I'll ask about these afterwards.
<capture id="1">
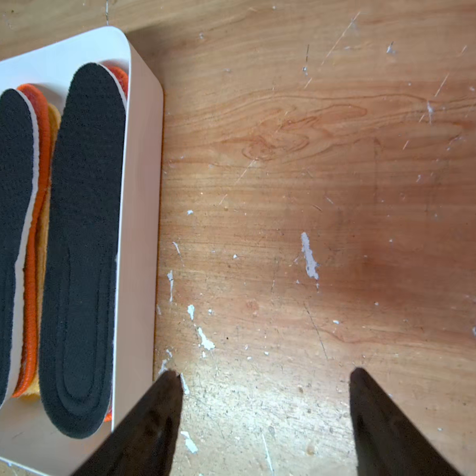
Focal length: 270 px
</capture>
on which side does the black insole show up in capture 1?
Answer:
left
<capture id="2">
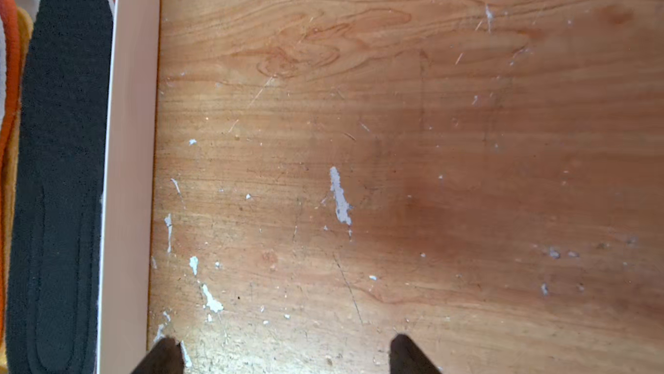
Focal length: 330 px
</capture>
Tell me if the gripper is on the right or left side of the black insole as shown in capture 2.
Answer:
right
